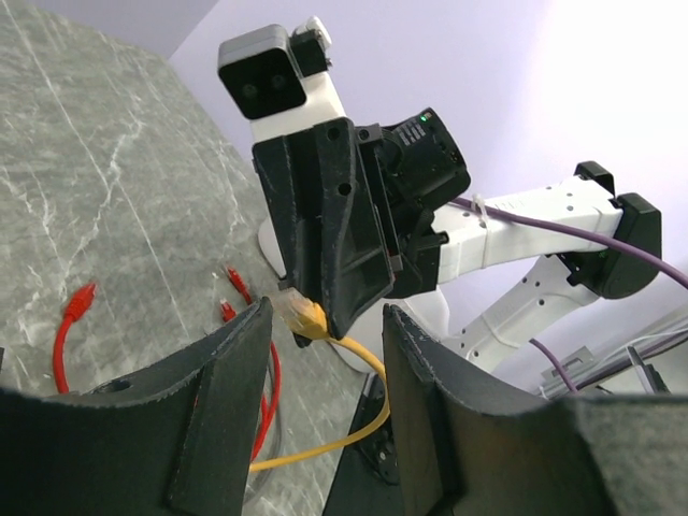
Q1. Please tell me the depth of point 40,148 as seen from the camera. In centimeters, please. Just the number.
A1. 40.8

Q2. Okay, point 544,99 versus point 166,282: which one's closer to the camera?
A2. point 166,282

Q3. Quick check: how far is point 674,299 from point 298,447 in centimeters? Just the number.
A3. 77.8

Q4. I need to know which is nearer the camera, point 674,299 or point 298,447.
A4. point 298,447

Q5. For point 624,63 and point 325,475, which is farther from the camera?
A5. point 624,63

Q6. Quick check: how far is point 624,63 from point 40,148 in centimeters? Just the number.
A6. 85.1

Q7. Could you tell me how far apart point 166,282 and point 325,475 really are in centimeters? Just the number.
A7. 26.8

